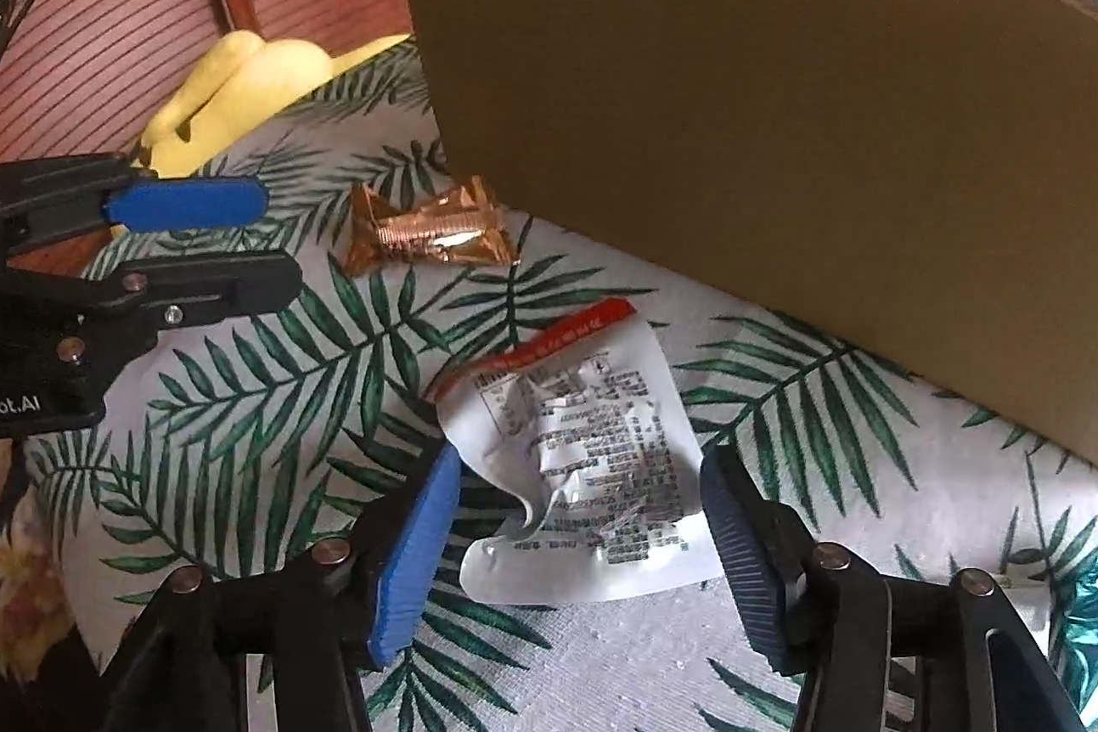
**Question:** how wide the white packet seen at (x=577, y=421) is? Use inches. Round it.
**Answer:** It measures about 2 inches.

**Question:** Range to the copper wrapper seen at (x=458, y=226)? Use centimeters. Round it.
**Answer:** About 18 centimeters.

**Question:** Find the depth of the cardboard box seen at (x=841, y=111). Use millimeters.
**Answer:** About 101 millimeters.

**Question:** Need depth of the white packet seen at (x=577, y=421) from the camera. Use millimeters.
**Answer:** I'd estimate 121 millimeters.

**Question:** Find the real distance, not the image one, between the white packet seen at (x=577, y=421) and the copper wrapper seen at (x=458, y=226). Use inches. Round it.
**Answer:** It comes to 4 inches.

